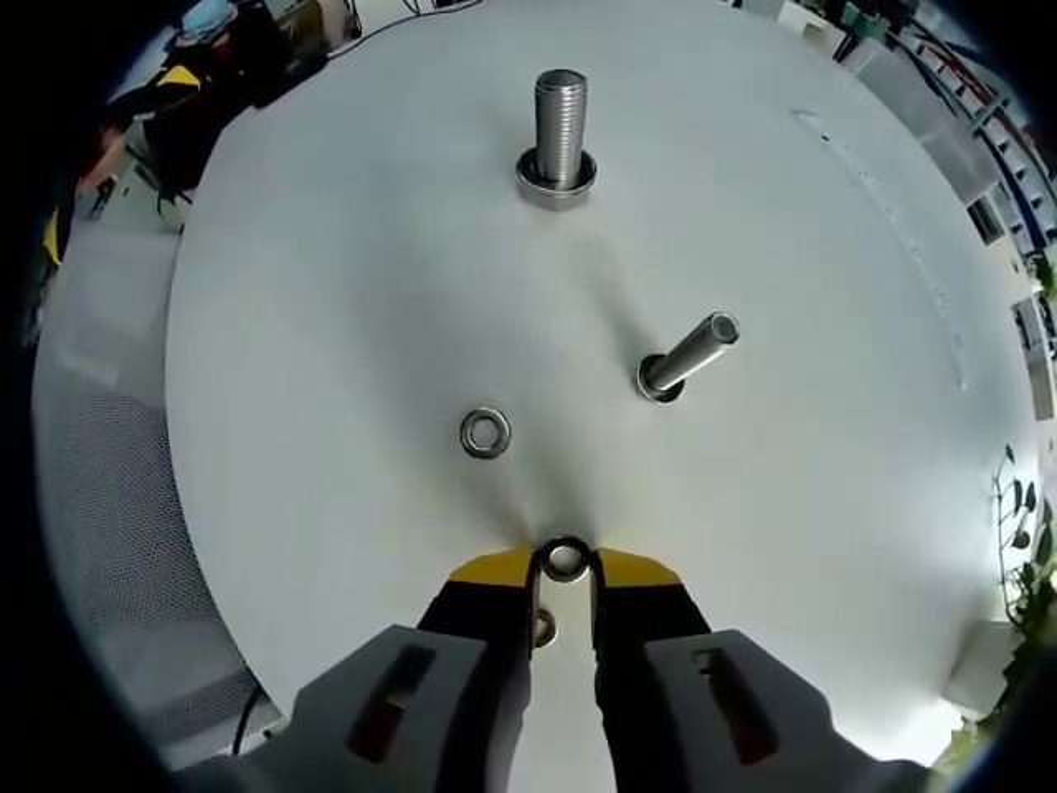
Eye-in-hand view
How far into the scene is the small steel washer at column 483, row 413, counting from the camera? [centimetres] 13.4 centimetres
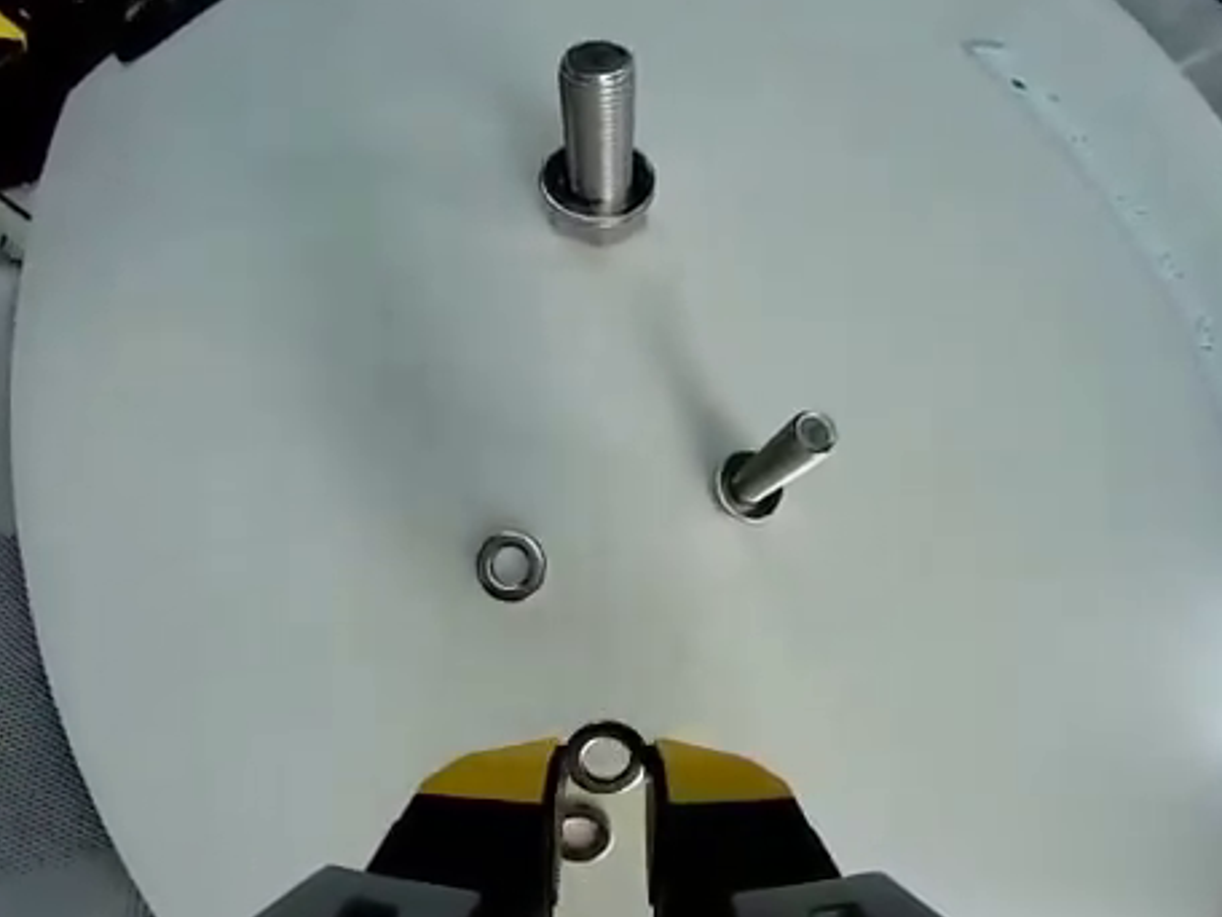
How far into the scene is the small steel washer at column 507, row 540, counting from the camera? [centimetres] 16.2 centimetres
